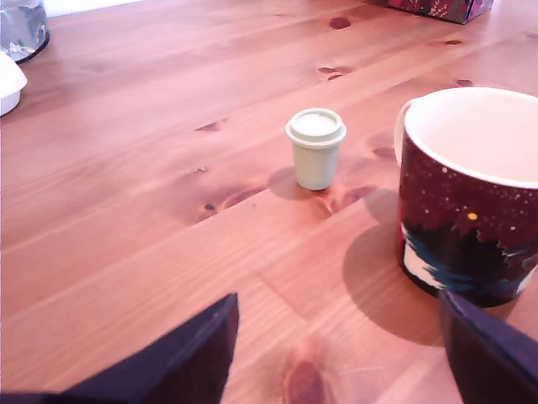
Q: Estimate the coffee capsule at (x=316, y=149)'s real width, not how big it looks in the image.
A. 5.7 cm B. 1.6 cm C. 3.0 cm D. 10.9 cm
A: C
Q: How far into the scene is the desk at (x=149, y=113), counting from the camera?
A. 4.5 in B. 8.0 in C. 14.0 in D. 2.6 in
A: C
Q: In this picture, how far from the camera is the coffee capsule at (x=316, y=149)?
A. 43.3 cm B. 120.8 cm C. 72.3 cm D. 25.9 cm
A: D
